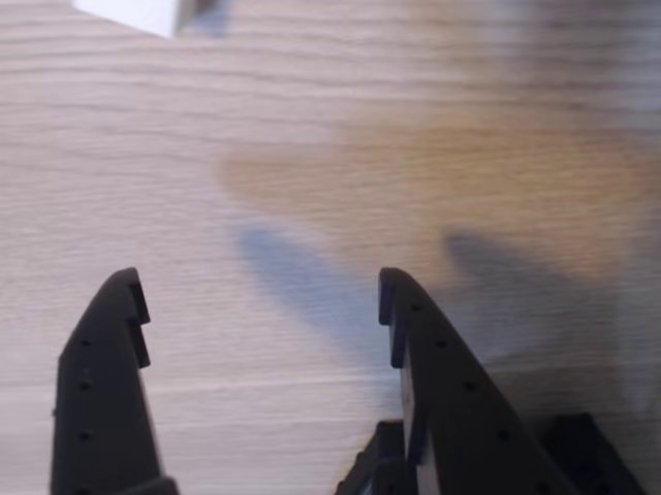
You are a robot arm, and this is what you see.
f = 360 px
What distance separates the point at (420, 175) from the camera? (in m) 0.148 m
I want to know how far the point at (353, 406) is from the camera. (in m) 0.175 m
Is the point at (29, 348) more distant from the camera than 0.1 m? Yes
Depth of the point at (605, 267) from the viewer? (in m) 0.150 m
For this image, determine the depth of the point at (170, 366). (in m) 0.179 m
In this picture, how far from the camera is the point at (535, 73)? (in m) 0.136 m
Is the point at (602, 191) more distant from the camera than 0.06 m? Yes
